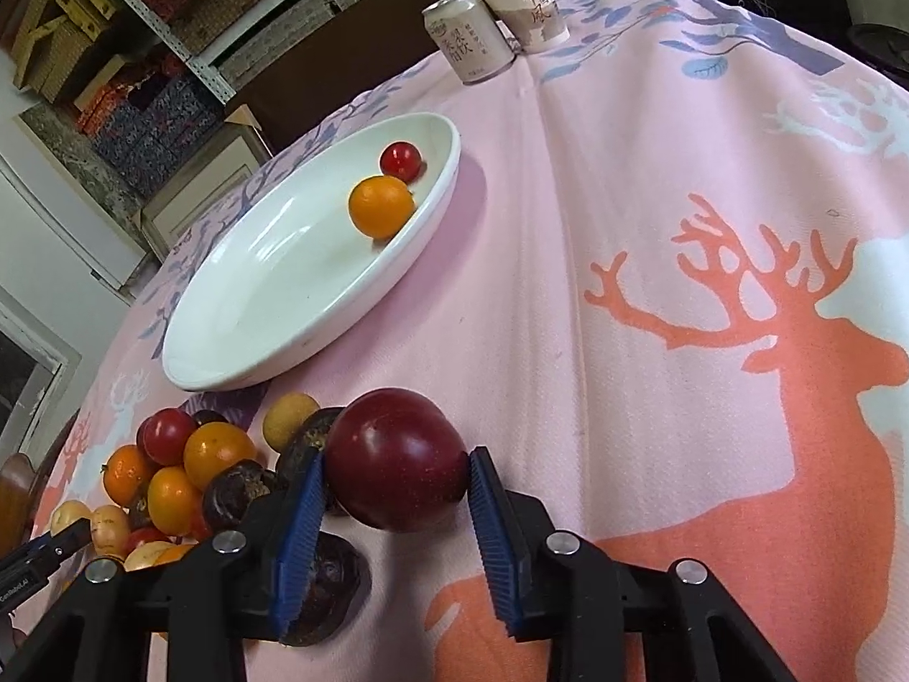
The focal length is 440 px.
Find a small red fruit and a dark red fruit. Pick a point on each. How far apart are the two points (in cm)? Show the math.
Small red fruit: at (399, 160), depth ≈ 27.7 cm
Dark red fruit: at (399, 456), depth ≈ 10.9 cm
Gap across the image ≈ 15.2 cm
Depth gap = 27.7 - 10.9 = 16.8 cm
Distance = √(gap across the image² + depth gap²) = √(15.2² + 16.8²) = 22.7 cm
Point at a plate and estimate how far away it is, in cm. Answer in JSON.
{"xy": [267, 288], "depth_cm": 32.1}
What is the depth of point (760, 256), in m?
0.112
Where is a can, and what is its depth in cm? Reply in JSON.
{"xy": [468, 39], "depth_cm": 34.1}
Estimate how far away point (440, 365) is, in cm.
18.0
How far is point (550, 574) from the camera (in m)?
0.070
